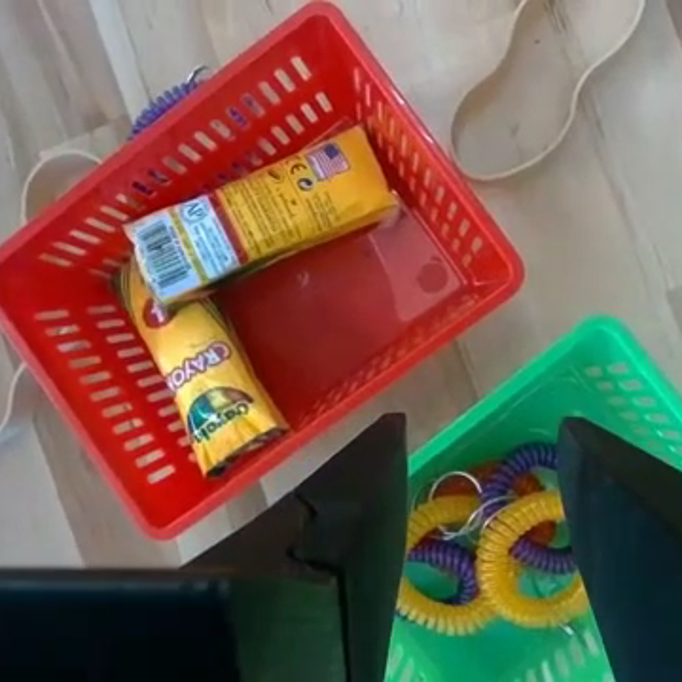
[request] With pixel columns counted from the left edge, is the small packet at [228, 413]'s column minus the centre column negative or positive?
[reply] negative
[request] In normalised coordinates running from -1 at the left edge to +1 at the right edge, is the green basket at [620, 389]'s horizontal coordinate positive or negative?
[reply] positive
